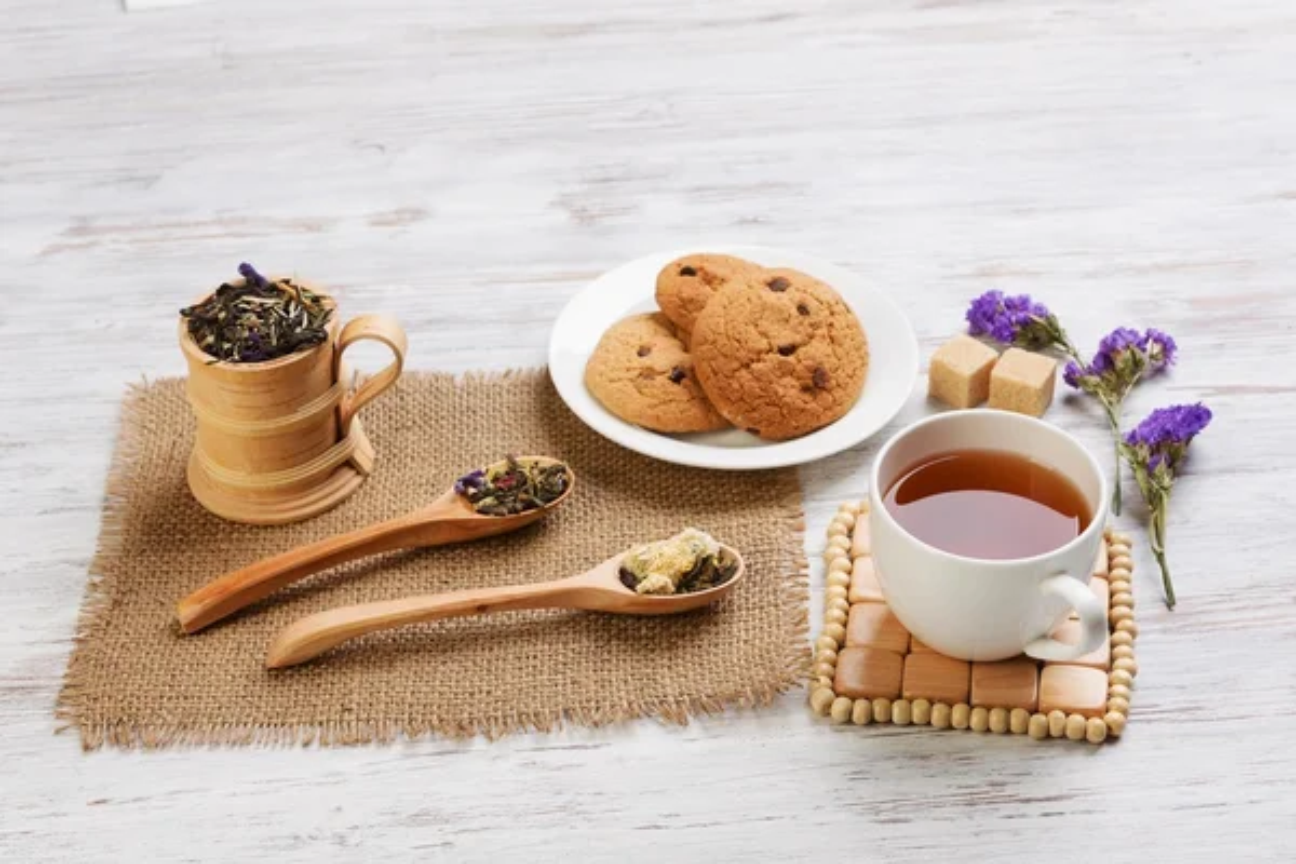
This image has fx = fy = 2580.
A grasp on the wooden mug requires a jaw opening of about 0.095m.
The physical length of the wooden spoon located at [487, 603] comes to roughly 0.179m.
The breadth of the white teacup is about 0.091m.
